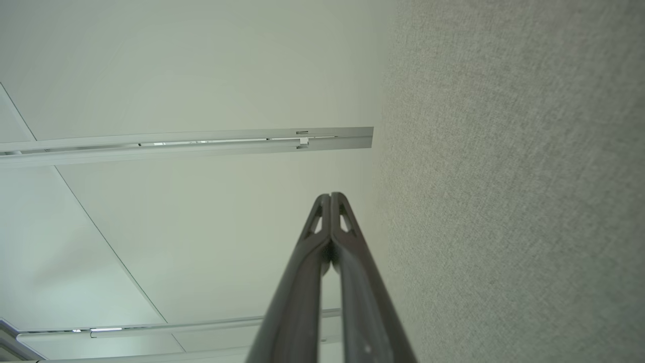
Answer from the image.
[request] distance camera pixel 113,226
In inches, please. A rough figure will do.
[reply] The camera is separated from pixel 113,226 by 35 inches.
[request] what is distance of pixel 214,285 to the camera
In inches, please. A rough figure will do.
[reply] Pixel 214,285 sits 45 inches from the camera.
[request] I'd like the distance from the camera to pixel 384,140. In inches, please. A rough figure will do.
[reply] Relative to the camera, pixel 384,140 sits at a depth of 14 inches.
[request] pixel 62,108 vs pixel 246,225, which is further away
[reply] Comparing pixel 62,108 with pixel 246,225, the object at greater depth is pixel 246,225.
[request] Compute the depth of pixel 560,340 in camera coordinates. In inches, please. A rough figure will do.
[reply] The estimated depth of pixel 560,340 from the camera is 5 inches.
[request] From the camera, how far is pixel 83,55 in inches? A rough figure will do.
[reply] The range from the camera to pixel 83,55 is 23 inches.
